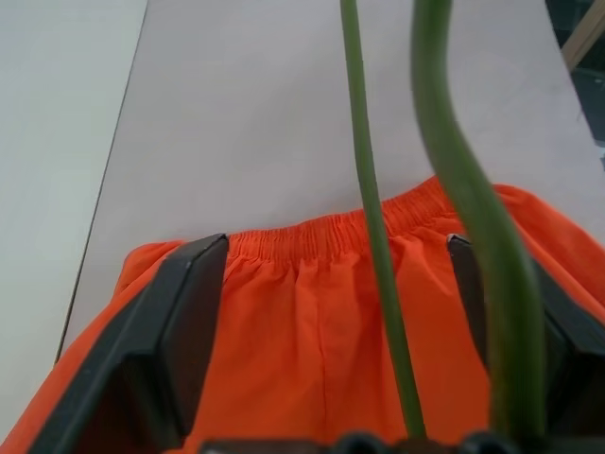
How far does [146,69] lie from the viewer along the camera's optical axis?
0.38 m

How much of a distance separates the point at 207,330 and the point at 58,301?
26.7cm

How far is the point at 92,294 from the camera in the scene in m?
0.28

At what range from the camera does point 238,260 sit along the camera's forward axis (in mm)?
229

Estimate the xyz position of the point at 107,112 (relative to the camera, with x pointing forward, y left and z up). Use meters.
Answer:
(0.360, 0.190, 0.111)

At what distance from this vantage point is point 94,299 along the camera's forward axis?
11.15 inches

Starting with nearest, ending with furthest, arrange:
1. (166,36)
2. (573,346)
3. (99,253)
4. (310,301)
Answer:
(573,346)
(310,301)
(99,253)
(166,36)

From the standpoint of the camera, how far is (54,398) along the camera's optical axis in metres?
0.20

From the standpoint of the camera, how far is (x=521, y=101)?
12.13 inches

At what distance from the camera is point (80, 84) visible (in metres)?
0.38

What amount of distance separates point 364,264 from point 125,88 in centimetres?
30.6

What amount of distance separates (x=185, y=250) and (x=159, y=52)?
37.5 centimetres

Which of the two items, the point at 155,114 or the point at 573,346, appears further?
the point at 155,114

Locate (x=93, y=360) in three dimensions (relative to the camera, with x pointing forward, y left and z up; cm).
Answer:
(6.1, 3.5, -2.2)

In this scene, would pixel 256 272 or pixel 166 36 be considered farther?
pixel 166 36

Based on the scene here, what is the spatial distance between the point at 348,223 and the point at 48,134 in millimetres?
312

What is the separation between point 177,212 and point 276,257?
0.11 m

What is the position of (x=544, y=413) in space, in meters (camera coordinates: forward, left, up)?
(0.068, -0.045, -0.035)

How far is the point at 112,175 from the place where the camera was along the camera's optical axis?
0.33m

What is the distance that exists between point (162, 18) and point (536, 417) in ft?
1.55

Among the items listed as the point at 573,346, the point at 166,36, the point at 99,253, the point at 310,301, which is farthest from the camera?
the point at 166,36

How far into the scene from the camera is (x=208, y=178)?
12.35 inches
